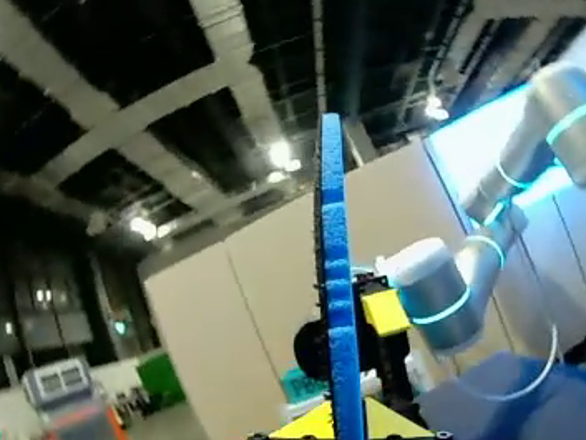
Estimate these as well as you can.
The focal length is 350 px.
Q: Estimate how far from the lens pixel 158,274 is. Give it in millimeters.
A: 2718 millimeters.
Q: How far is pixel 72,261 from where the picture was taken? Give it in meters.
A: 7.167 meters.
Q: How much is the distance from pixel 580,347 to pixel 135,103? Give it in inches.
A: 238.8 inches.
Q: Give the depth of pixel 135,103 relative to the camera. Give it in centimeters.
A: 482.1 centimeters.
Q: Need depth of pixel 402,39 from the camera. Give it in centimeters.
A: 513.3 centimeters.
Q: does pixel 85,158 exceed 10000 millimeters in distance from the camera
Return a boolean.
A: False
